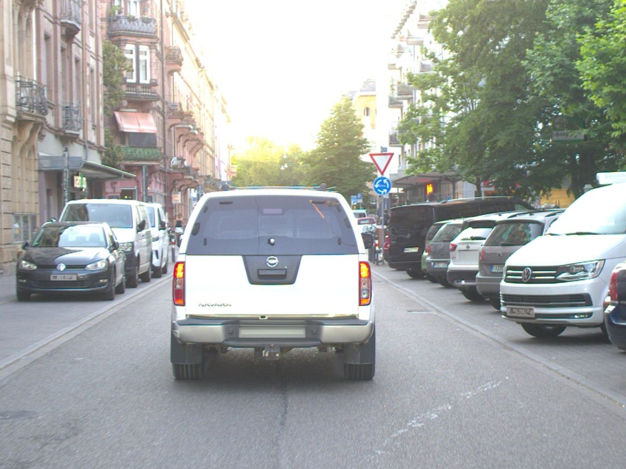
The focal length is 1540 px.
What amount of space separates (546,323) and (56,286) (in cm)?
1158

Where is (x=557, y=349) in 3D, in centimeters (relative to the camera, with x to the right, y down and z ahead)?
(285, 133, 1795)

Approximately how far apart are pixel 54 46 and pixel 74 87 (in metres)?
3.64

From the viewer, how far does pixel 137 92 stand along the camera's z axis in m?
77.7

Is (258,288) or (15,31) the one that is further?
(15,31)

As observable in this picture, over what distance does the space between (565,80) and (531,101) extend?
182 inches

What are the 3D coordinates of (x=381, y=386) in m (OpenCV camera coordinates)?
(0.61, 1.35, 13.70)

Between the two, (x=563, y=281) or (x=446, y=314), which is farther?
(x=446, y=314)

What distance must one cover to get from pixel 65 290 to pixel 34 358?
1116 cm

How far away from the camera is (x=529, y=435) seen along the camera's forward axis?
10822 millimetres

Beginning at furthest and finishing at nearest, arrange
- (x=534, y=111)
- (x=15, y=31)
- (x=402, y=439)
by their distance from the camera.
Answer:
(x=534, y=111), (x=15, y=31), (x=402, y=439)

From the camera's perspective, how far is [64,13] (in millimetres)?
47670

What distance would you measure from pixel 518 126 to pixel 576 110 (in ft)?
11.6

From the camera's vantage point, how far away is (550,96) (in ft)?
161

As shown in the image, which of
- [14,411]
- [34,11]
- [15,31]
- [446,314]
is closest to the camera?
[14,411]

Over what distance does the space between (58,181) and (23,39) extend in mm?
6432

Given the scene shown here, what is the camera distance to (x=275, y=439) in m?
10.5

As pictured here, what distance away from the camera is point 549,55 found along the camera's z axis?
140ft

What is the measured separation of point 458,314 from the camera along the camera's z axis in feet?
82.1

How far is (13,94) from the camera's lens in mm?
38735

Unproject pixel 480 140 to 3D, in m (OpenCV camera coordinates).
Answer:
(5.13, -2.85, 47.11)

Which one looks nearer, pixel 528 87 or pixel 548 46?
pixel 548 46

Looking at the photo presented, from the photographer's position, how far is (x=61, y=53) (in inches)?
1891
